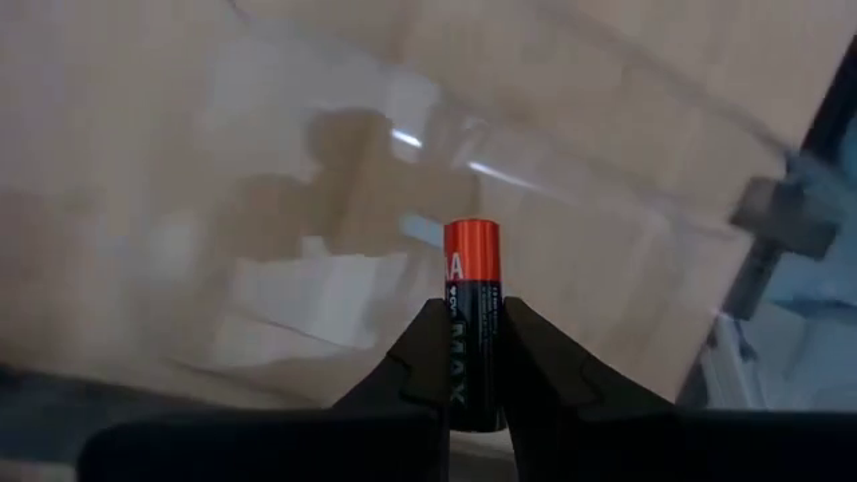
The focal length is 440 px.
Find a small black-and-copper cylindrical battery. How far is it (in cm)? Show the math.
Pixel: (472, 234)
Endpoints: (471, 219), (477, 431)
Size in pixels = sqrt((477 - 471)**2 + (431 - 219)**2) = 212 px
Physical size ~ 4.4 cm
Distance from the camera = focal length * physical size / size in pixels = 440 * 4.4 / 212 = 9.1 cm
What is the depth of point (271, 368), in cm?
18.6
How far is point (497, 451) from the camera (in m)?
0.215
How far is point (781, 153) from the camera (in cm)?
21.0
